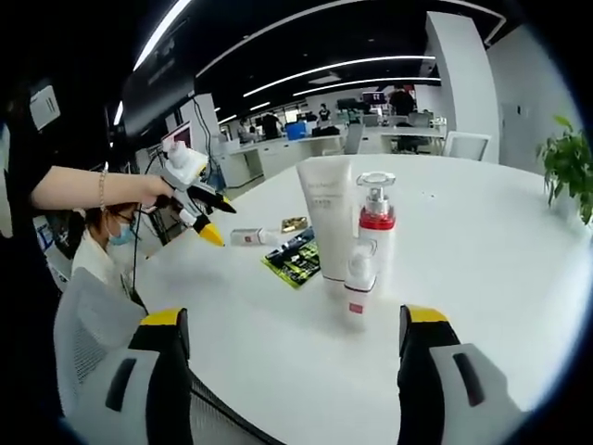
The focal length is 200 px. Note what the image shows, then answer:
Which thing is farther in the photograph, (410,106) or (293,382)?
(410,106)

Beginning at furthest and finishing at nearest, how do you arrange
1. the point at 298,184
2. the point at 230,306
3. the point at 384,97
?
the point at 384,97
the point at 298,184
the point at 230,306

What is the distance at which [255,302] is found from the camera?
0.939 feet

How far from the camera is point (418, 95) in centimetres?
411.6

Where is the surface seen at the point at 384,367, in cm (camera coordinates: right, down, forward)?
(9.8, 15.6, 15.2)

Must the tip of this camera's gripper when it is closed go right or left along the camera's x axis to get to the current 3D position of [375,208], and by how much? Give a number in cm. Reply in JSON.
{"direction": "right", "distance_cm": 6.9}

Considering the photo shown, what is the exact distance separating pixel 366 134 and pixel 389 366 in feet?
7.887

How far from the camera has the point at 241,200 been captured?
0.747 metres

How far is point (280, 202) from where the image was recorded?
0.641m

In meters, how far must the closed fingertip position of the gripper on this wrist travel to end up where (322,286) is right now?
0.169

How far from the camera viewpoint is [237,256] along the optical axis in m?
0.413

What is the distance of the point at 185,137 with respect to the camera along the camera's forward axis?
0.649 metres

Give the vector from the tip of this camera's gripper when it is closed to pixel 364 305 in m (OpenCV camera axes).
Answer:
(0.059, 0.026, 0.046)

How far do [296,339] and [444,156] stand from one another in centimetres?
119.1

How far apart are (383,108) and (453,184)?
4.847 m

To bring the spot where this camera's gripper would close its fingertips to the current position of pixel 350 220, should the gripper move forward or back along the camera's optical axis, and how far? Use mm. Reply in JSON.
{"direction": "forward", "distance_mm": 80}

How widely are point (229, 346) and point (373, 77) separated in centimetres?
646.8

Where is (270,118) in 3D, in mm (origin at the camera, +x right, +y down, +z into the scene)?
(-615, -2704, 4499)

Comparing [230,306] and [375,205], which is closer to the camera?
[375,205]

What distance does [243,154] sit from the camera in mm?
3759

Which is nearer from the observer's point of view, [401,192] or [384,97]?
[401,192]

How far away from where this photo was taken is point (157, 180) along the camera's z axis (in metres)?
0.295

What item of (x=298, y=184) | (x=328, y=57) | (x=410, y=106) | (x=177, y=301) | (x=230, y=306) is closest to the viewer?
(x=230, y=306)

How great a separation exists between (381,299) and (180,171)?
0.382m

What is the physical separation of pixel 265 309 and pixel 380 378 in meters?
0.189

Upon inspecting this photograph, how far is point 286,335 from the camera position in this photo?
0.737 feet

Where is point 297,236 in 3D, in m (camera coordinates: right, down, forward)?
(0.008, 0.029, 0.420)
